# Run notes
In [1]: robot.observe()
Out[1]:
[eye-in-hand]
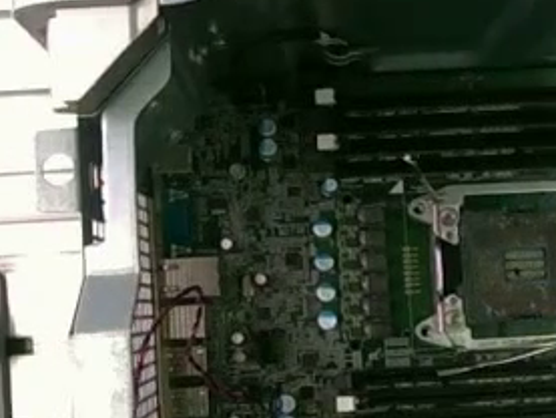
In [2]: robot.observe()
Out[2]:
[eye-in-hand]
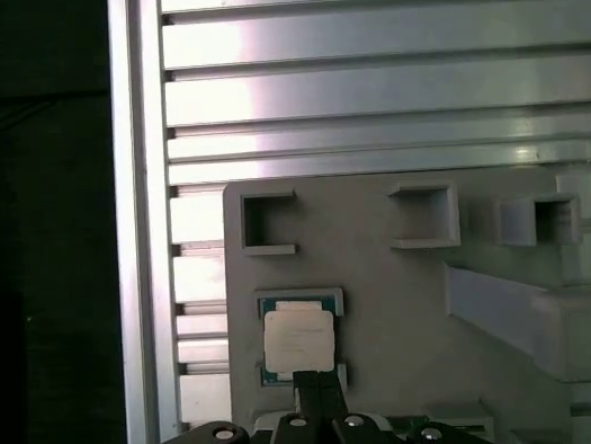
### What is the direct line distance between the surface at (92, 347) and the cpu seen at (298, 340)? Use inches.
40.7

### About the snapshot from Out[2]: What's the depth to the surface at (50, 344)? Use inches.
44.8

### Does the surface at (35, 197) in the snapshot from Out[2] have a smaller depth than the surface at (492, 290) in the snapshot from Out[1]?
Nope.

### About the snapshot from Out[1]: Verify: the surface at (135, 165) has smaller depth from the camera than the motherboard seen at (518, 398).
Yep.

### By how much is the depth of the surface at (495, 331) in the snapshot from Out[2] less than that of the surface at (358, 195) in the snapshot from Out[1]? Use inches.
5.7

